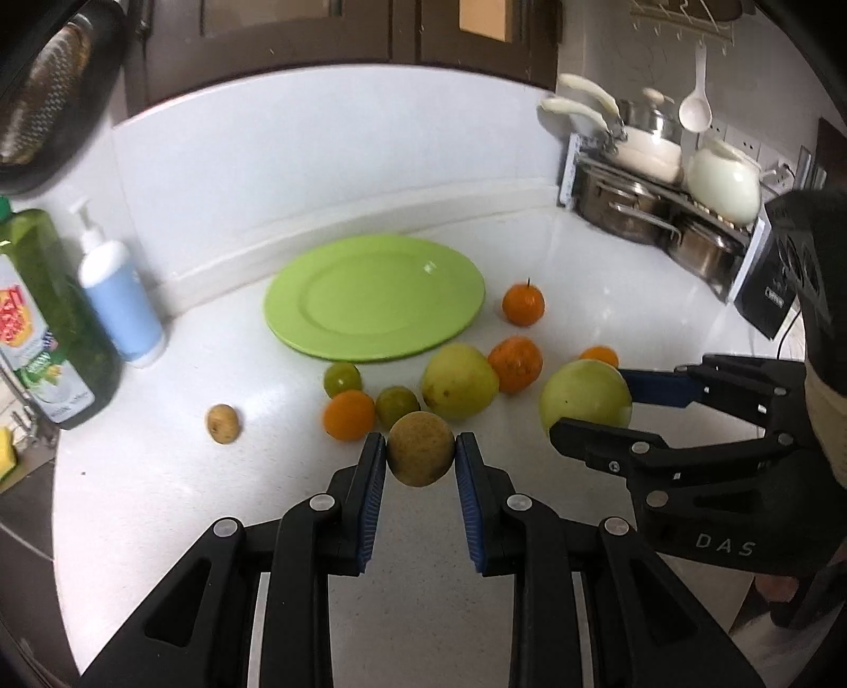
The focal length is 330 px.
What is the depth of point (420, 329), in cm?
27.3
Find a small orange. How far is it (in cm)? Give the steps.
Location: (351, 412)
Edge pixels: (323, 415), (375, 415)
Size in pixels = 375 - 323 = 52 px
Actual size ≈ 3.4 cm
Depth = focal length · actual size / size in pixels = 330 · 3.4 / 52 = 21.6 cm
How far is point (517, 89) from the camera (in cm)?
38.2
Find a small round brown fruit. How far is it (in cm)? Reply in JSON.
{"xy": [222, 419], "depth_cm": 19.2}
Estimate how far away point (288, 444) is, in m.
0.207
